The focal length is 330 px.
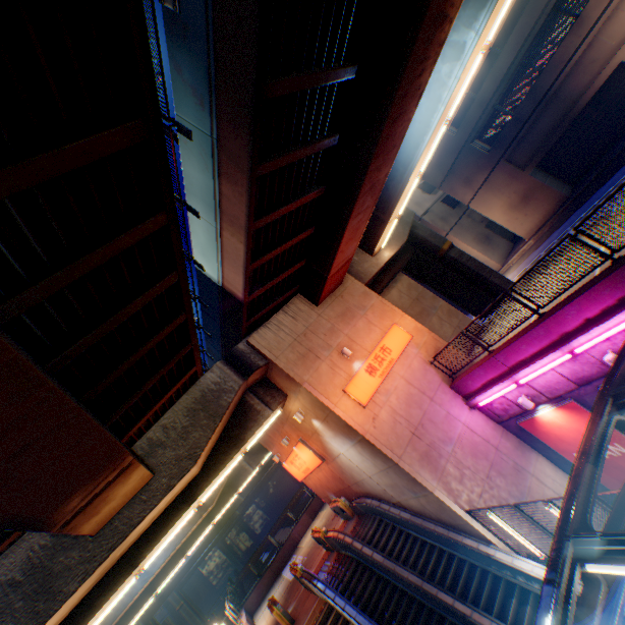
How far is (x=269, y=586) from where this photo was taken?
24.5 metres

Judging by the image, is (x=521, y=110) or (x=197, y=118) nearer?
(x=197, y=118)

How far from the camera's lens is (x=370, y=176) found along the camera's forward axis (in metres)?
10.2

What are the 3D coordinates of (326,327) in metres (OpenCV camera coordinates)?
(0.61, 0.67, 14.79)

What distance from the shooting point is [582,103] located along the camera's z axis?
21475 millimetres

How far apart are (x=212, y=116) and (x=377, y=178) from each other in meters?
5.62

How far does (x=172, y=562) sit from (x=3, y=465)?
22.0 metres

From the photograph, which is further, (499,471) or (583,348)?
(499,471)

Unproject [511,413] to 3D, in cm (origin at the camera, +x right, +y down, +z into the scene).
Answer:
(782, 398, 1294)

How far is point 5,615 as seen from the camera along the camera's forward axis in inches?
322

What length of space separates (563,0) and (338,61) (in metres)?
23.0

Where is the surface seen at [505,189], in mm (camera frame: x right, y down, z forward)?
(15813, -10069, 26994)

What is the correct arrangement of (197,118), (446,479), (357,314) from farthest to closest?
(357,314) → (446,479) → (197,118)

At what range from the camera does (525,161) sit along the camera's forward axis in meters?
25.3

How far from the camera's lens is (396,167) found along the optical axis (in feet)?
48.4

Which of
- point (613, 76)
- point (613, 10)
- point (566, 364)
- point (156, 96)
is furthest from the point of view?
point (613, 76)

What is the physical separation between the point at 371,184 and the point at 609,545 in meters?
9.86

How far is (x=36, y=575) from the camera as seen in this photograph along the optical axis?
868 centimetres

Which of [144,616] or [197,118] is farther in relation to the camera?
[144,616]

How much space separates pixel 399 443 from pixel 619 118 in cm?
2691

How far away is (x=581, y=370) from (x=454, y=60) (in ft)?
36.3

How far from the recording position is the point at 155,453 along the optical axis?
1089cm

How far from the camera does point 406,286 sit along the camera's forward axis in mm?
21541
